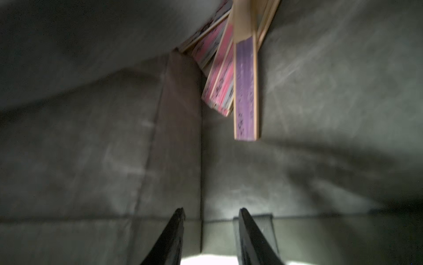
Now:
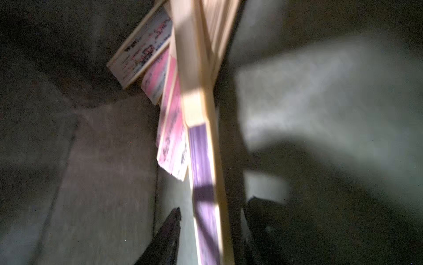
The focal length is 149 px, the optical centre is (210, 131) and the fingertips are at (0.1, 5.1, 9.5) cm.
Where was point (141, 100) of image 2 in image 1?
[192, 63]
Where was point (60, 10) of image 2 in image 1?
out of view
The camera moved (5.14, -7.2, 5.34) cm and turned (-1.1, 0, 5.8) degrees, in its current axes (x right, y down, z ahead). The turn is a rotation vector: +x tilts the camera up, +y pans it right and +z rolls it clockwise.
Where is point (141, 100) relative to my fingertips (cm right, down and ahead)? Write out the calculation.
Same point in image 1: (192, 63)
Lens distortion: small
With the camera's turn undone = (192, 63) rotated by (1.1, 0, -5.8) degrees = (185, 62)
Shift in x = 185 - 141 = 44 px
Pixels from centre = 185 - 210 = -25 px
Depth = (focal length * move right - pixels from centre * move ahead) / shift = (149 * 5.14 - (-25) * 5.34) / 44 = (765.86 - (-133.5)) / 44 = 899.36 / 44 = 20.4 cm
Right of the camera ~ -9.5 cm
Down from the camera ~ -3.9 cm
From the fingertips = (right, down, depth) - fingertips = (-9.5, -3.9, 20.4) - (0.1, 5.1, 9.5) = (-9.6, -9.0, 10.9) cm
Between the fingers? no
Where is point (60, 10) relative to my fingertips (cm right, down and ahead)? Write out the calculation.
Same point in image 1: out of view, so can't triangulate
Depth ~ 14.4 cm
Right of the camera ~ -14.5 cm
Down from the camera ~ -10.9 cm
From the fingertips = (right, down, depth) - fingertips = (-14.5, -10.9, 14.4) - (0.1, 5.1, 9.5) = (-14.6, -16.0, 4.9) cm
Between the fingers? no
